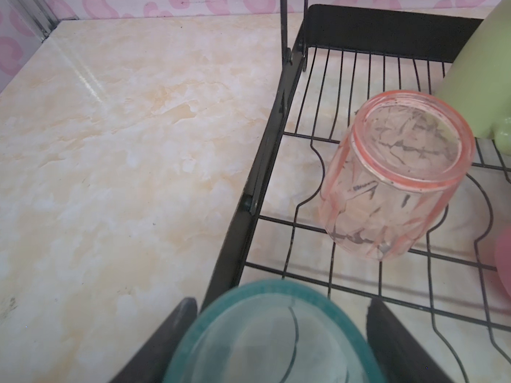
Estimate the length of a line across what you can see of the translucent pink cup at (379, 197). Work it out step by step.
True size ≈ 11.0 cm
Edge pixels: (349, 251), (436, 99)
Apparent size = sqrt((436 - 349)^2 + (251 - 99)^2) = 175 px
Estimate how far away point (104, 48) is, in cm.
38.9
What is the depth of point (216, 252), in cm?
21.9
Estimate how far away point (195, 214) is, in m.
0.238
